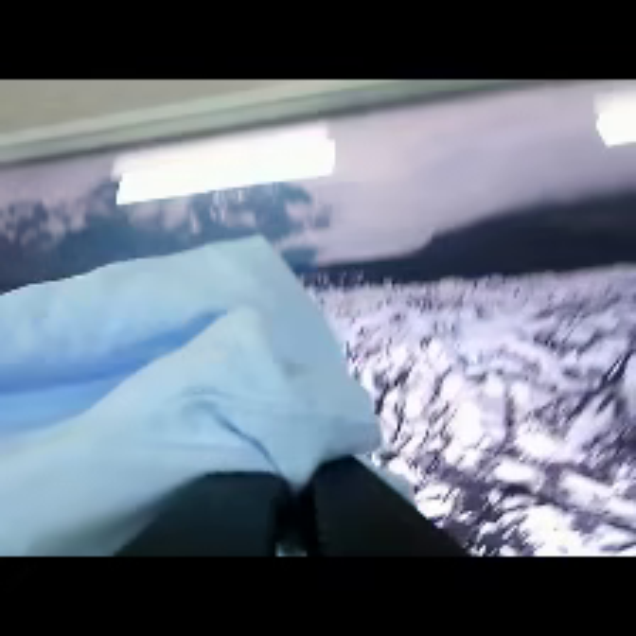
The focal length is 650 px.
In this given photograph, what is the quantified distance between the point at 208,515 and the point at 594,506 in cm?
47.8

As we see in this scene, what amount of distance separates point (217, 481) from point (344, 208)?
26.12 inches

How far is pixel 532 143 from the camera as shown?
70.8 cm

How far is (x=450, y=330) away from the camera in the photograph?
0.631 metres

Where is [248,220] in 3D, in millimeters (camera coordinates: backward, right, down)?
(-777, -34, -159)

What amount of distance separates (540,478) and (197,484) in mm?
473

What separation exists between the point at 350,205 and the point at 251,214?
0.120 meters

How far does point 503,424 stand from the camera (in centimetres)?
55.8

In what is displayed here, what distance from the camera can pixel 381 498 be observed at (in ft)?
0.352

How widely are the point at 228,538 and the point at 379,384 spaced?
52.2 centimetres

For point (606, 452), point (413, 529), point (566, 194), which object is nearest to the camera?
point (413, 529)

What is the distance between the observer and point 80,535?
103mm

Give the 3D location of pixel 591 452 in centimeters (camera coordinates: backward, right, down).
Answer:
(-52.3, 25.2, 8.0)

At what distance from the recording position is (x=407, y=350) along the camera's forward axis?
0.631m

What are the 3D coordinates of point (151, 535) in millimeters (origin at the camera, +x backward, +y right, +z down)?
(-101, -19, 28)

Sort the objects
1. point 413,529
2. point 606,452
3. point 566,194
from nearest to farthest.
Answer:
1. point 413,529
2. point 606,452
3. point 566,194

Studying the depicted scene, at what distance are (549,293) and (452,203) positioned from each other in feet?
0.498

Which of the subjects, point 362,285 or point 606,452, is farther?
point 362,285

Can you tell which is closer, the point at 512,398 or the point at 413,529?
the point at 413,529

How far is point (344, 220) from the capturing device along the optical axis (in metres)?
0.736

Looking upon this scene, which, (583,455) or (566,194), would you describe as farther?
(566,194)

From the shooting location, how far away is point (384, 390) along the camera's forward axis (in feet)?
2.006

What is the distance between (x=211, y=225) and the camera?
0.788 metres
